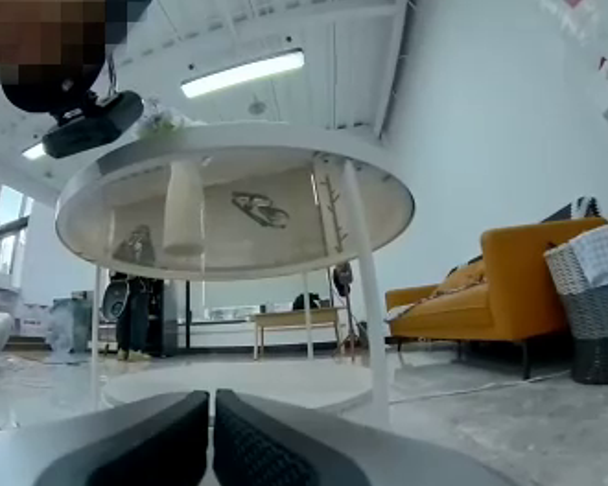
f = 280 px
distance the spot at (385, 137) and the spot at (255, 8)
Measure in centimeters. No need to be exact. About 228 cm, straight-line.
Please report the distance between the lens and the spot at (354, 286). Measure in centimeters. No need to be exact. Estimated at 342 cm.
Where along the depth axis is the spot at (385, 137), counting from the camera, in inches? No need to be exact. It's 145 in away.
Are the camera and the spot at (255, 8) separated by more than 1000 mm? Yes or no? yes
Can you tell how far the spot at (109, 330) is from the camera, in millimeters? The depth is 3043 mm.
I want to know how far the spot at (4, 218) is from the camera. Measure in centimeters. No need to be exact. 390 cm from the camera.
